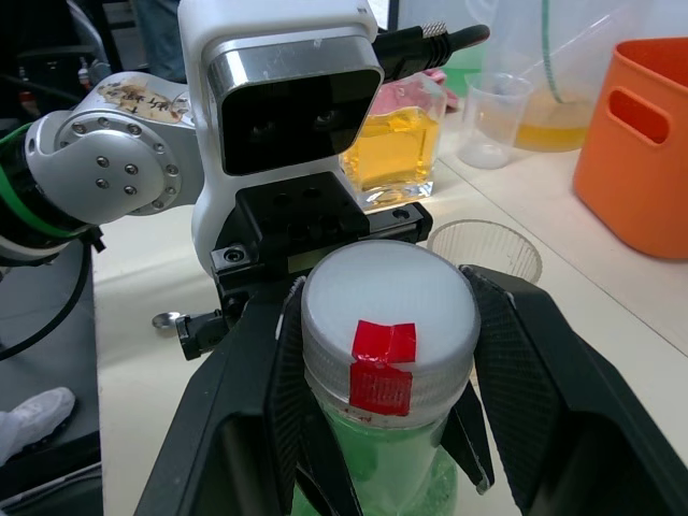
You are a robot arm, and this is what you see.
Question: Which has the lower depth value, point <621, 388> or the white screw cap at <389, 312>?
Answer: point <621, 388>

Question: Which has the lower depth value, point <430, 389> or point <360, 477>?
Answer: point <430, 389>

Question: Which has the lower depth value, point <229, 100> or point <120, 274>?
Answer: point <229, 100>

Question: Depth of point <565, 276> from the viewer? [centimetres]
Answer: approx. 37.4 centimetres

Question: Estimate the distance between the camera and point <665, 240>. [centimetres]
Answer: approx. 37.3 centimetres

Question: Give me the direct distance from the white screw cap at <389, 312> to point <360, 477>. [centimetres]
Answer: approx. 4.7 centimetres

